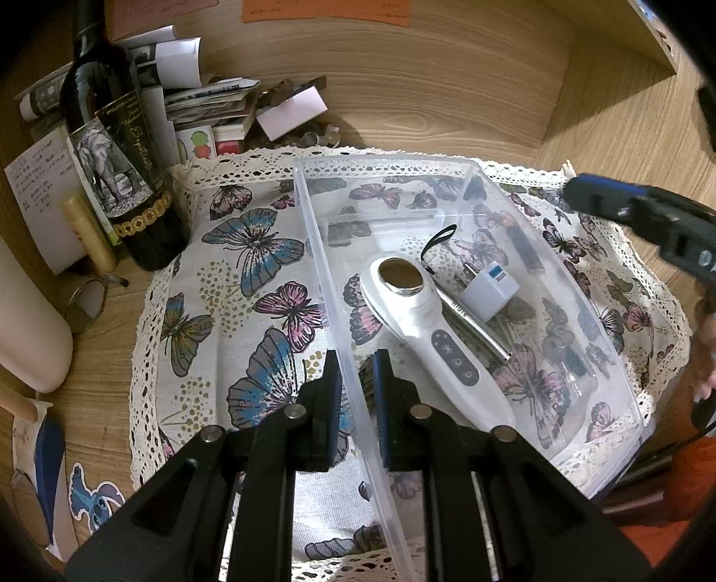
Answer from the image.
Operator: Distance from point [374, 226] to point [452, 471], in centimeters?
Robot: around 22cm
Operator: Give me the range from the camera to point [378, 74]. (in centimeters)
Robot: around 28cm
Operator: how far away is point [374, 226] from the camera in this shot
(in centimeters)
Robot: around 25cm
Operator: Point [529, 236] vs point [452, 471]: is the first one farther from the camera? Answer yes or no.
Robot: yes
Operator: hey which is further back, point [390, 69] or point [380, 378]
Robot: point [390, 69]
Operator: Say the depth of point [164, 396]. (in centimeters)
Robot: around 14cm
